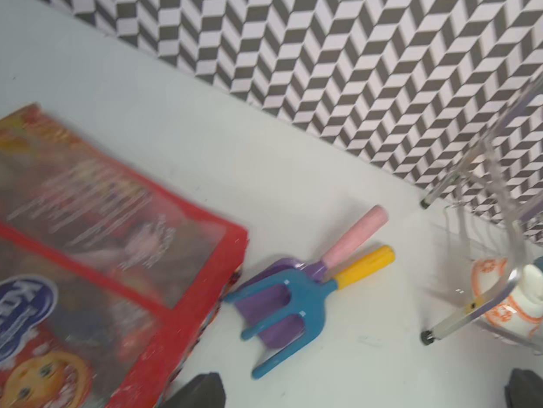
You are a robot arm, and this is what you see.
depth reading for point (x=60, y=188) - 30.0cm.
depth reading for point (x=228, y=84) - 48.9cm.
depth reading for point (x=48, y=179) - 30.3cm.
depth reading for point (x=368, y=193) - 47.2cm.
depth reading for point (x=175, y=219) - 31.3cm.
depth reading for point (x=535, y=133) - 40.0cm.
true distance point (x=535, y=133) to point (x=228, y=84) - 50.4cm.
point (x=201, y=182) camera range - 39.1cm.
